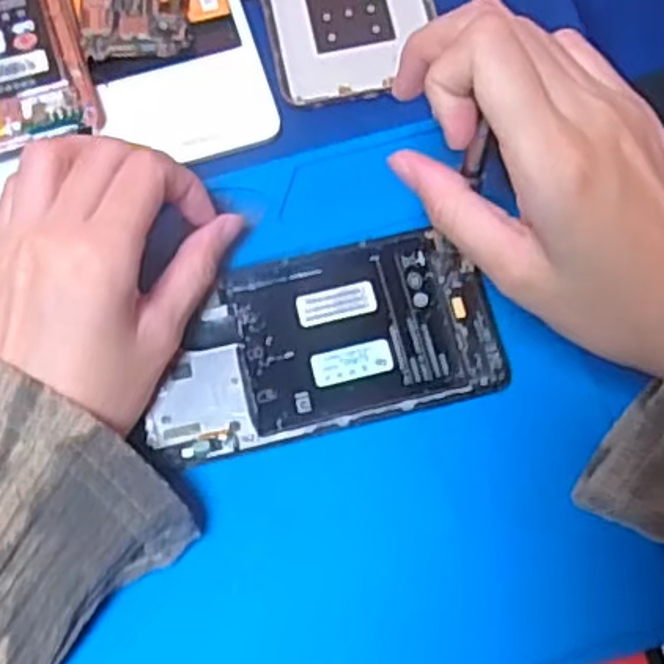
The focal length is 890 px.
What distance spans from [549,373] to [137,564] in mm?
169

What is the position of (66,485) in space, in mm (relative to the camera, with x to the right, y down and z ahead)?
(-89, 52, 303)

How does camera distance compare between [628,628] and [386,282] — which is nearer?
[628,628]

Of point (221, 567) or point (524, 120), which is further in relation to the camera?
point (221, 567)

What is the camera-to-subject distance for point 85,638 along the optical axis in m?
0.32

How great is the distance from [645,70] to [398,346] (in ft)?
0.56

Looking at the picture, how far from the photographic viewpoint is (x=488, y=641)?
31.3 cm

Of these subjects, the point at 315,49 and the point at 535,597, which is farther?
the point at 315,49

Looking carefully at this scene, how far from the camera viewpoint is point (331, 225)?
369 mm

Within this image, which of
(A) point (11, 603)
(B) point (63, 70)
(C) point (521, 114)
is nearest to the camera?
(C) point (521, 114)

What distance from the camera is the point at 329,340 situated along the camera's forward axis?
0.35 meters

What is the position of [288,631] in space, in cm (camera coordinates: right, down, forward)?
(-1.5, 10.8, 31.6)

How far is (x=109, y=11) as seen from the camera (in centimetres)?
40.3

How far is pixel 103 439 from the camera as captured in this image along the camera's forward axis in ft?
0.99

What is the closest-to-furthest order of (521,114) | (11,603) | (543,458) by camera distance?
1. (521,114)
2. (11,603)
3. (543,458)

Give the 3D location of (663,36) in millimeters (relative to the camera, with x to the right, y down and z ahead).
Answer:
(149, -131, 398)

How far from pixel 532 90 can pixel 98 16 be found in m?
0.23

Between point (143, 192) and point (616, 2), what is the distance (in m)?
0.24

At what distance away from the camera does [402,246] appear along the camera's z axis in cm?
36.3

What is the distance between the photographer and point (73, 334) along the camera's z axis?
0.992 feet

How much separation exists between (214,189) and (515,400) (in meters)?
0.15

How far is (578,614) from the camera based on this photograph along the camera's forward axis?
12.32 inches

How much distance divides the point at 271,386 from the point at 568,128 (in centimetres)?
15.2
